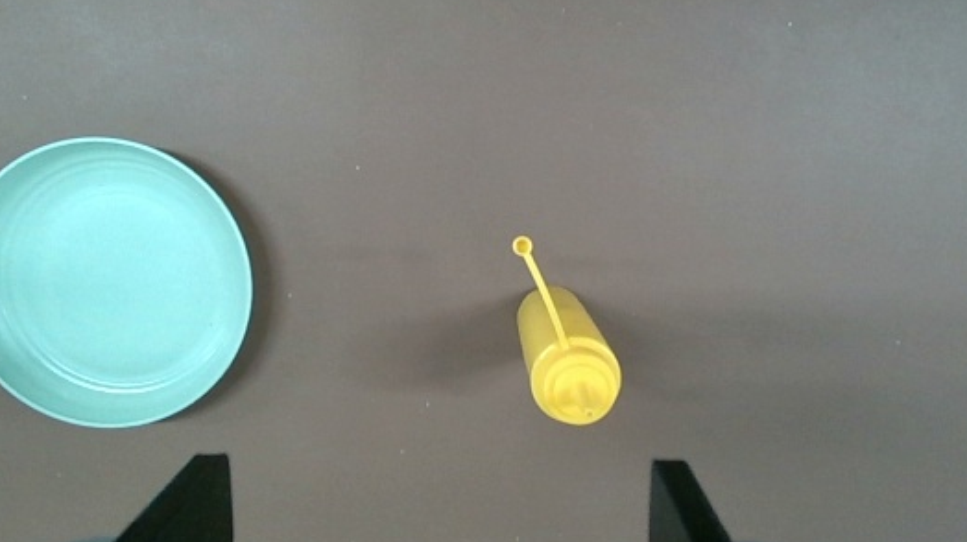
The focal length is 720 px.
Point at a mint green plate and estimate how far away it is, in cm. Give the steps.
Location: (102, 271)
Edge pixels: (103, 139), (103, 426)
Apparent size = 426 − 139 = 287 px
Actual size ≈ 19.7 cm
Depth = focal length × actual size / apparent size = 720 × 19.7 / 287 = 49.4 cm
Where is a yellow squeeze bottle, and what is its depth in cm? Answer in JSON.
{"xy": [573, 367], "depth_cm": 36.5}
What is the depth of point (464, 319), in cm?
50.9
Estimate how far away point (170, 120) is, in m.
0.49
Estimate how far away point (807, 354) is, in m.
0.52
